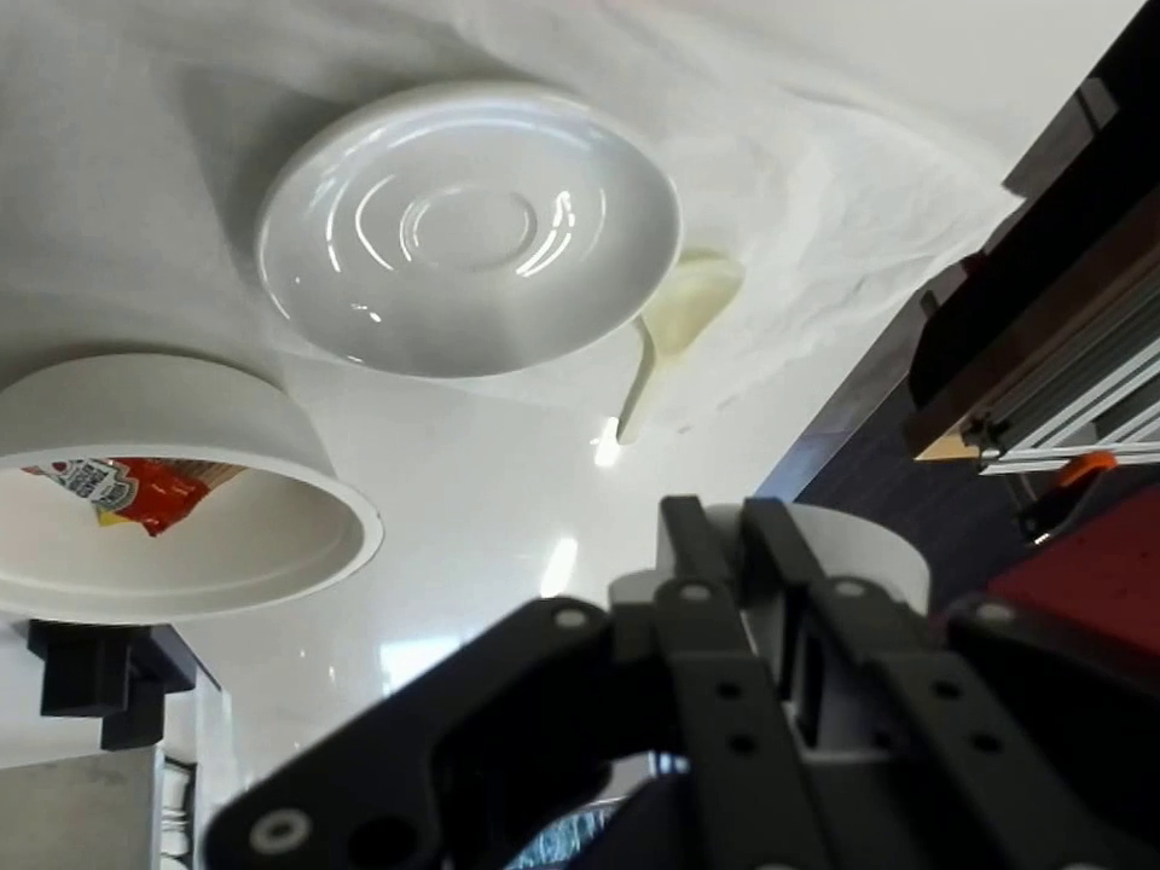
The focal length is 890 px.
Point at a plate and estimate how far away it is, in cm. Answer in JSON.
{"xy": [467, 243], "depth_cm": 25.8}
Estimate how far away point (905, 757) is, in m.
0.093
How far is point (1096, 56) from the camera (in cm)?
24.5
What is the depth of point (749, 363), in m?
0.355
